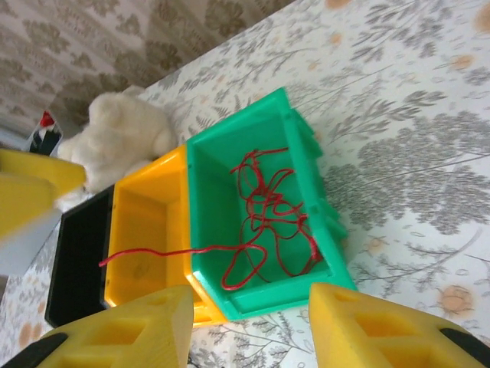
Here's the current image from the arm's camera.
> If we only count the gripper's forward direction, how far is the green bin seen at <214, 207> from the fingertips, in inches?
7.9 in or so.
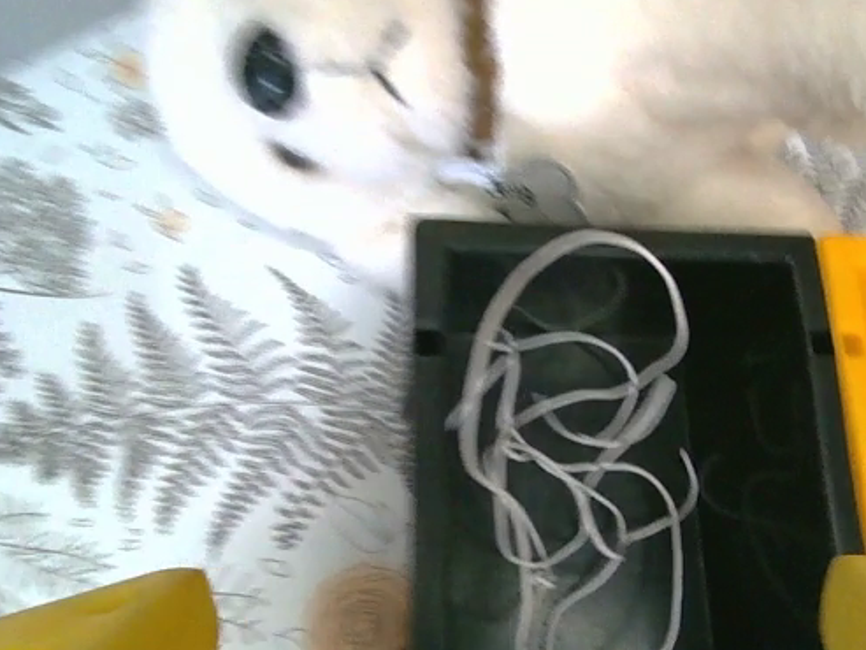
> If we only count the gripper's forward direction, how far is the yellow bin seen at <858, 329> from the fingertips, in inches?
4.3 in or so.
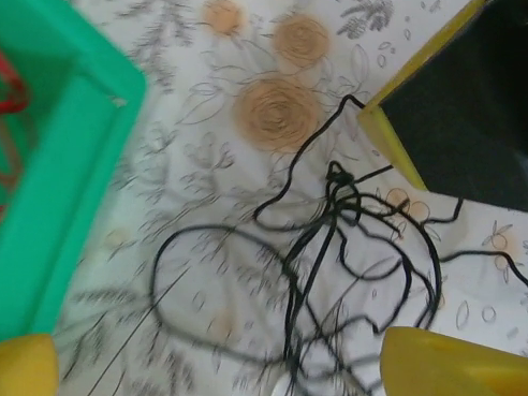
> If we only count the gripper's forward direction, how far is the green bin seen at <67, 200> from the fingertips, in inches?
2.2 in or so.
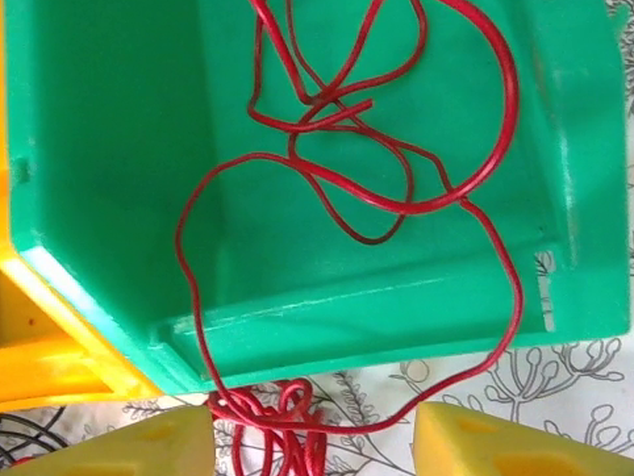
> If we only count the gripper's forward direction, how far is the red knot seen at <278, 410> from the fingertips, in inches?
2.1 in or so.
